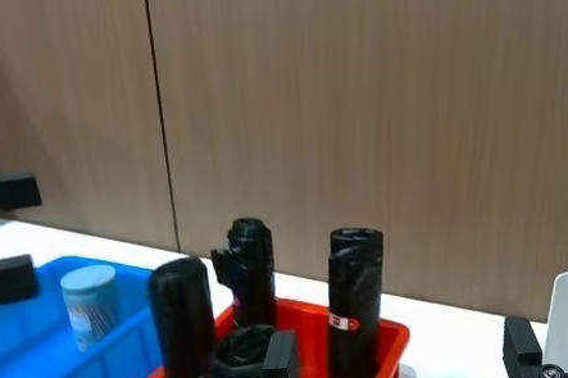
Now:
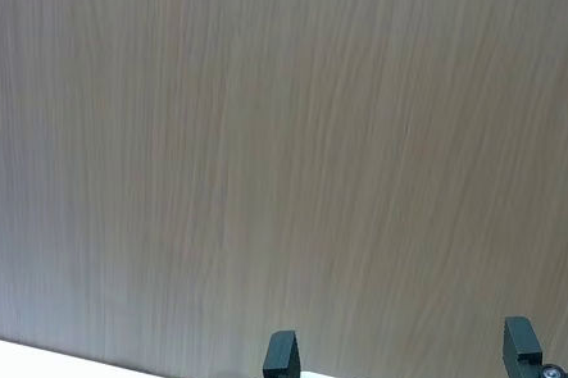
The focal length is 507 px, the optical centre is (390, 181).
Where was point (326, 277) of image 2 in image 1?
out of view
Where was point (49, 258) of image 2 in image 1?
[360, 217]
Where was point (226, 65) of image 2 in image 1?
[492, 58]
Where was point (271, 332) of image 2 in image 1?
[529, 261]
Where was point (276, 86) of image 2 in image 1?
[530, 67]
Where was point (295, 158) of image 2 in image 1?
[546, 119]
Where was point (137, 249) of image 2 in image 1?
[425, 204]
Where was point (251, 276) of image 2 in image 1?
[513, 216]
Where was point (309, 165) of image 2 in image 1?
[558, 124]
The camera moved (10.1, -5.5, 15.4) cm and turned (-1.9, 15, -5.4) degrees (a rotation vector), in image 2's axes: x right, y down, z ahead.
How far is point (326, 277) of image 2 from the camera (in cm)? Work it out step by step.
In image 1: out of view, so can't triangulate
Depth by eye ≈ 42.2 cm
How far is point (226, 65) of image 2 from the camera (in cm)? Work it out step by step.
In image 1: (492, 58)
Lens distortion: small
Without the rotation = (492, 58) rotated by (1.9, -15, 5.4) degrees = (370, 47)
Disparity in x = 370 - 226 = 144 px
Pixels from centre = 370 - 390 = -20 px
Depth = (focal length × move right - pixels from centre × move ahead) / disparity = (507 × 10.1 - (-20) × 15.4) / 144 = (5120.7 - (-308)) / 144 = 5428.7 / 144 = 37.7 cm
